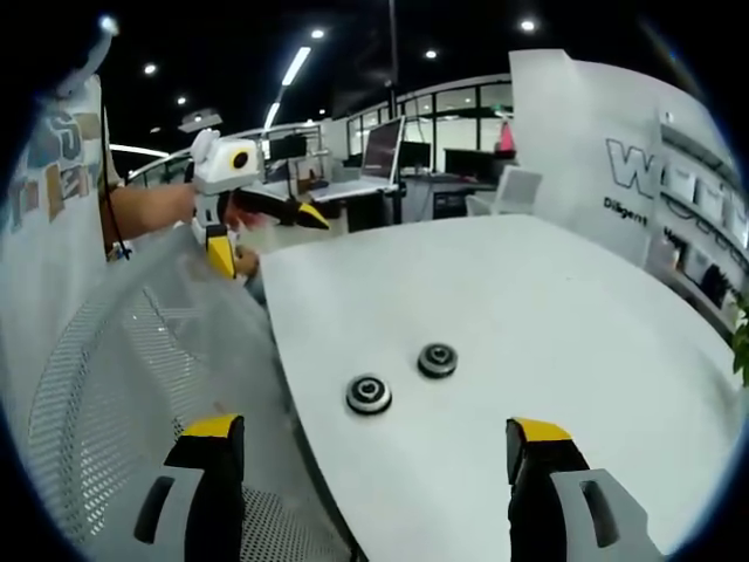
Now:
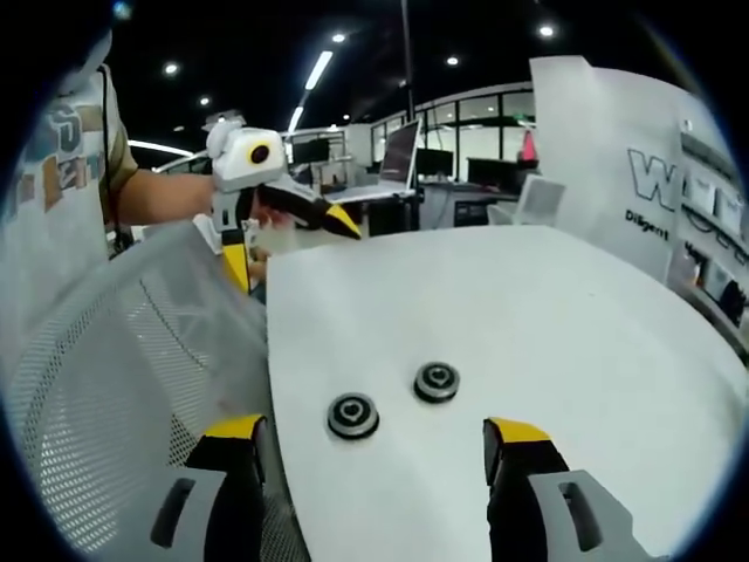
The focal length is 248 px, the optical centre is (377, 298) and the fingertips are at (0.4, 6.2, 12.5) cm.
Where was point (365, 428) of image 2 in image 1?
[380, 405]
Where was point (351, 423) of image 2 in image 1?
[369, 400]
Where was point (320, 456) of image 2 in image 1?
[342, 432]
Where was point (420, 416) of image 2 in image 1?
[426, 390]
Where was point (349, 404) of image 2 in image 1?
[366, 383]
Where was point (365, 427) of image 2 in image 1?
[381, 404]
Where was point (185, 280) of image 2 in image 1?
[177, 284]
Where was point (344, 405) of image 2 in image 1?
[361, 385]
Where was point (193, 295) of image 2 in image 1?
[185, 298]
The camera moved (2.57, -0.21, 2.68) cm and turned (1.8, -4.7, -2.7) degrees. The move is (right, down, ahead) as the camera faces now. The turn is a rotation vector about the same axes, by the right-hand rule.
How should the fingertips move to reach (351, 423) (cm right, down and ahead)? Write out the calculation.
In image 1: (369, 400)
Lens distortion: small
Corrected for the turn = (369, 400) rotated by (-1.8, 4.7, 2.7) degrees = (384, 409)
Parallax in x = 384 - 351 = 33 px
Pixels from centre = 384 - 377 = 7 px
Depth = (focal length * move right - pixels from centre * move ahead) / parallax = (248 * 2.57 - 7 * 2.68) / 33 = (637.36 - 18.76) / 33 = 618.6 / 33 = 18.7 cm
Right of the camera: about -2.1 cm
Down from the camera: about 10.3 cm
From the fingertips = (right, down, depth) - fingertips = (-2.1, 10.3, 18.7) - (0.4, 6.2, 12.5) = (-2.5, 4.1, 6.2) cm
Between the fingers? no
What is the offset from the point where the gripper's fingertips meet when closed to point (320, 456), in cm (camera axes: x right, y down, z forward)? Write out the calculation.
In image 1: (342, 432)
Lens distortion: too large to triangulate
Depth: about 16.9 cm
Right of the camera: about -4.6 cm
Down from the camera: about 12.8 cm
From the fingertips = (right, down, depth) - fingertips = (-4.6, 12.8, 16.9) - (0.4, 6.2, 12.5) = (-5.0, 6.6, 4.4) cm
Between the fingers? no
